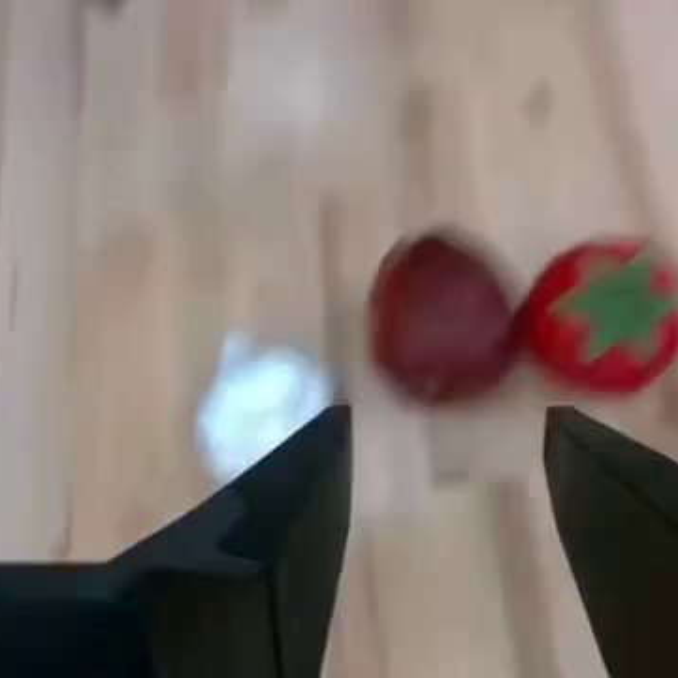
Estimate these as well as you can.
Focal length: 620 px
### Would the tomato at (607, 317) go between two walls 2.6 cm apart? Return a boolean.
False

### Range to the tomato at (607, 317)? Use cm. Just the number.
23.7

